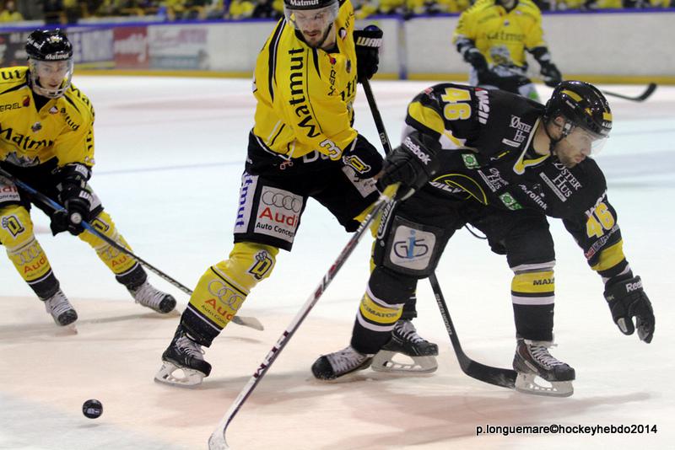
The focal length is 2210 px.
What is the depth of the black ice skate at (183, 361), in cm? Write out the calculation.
Edge pixels: (187, 332), (158, 382)
Physical size ≈ 18.5 cm
Size in pixels = √((187 - 158)² + (382 - 332)²) = 58 px
Depth = focal length · physical size / size in pixels = 2210 · 18.5 / 58 = 704.9 cm
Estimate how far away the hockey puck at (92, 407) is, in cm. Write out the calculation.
Edge pixels: (81, 409), (103, 409)
Physical size ≈ 6.2 cm
Size in pixels = 103 - 81 = 22 px
Depth = focal length · physical size / size in pixels = 2210 · 6.2 / 22 = 622.8 cm
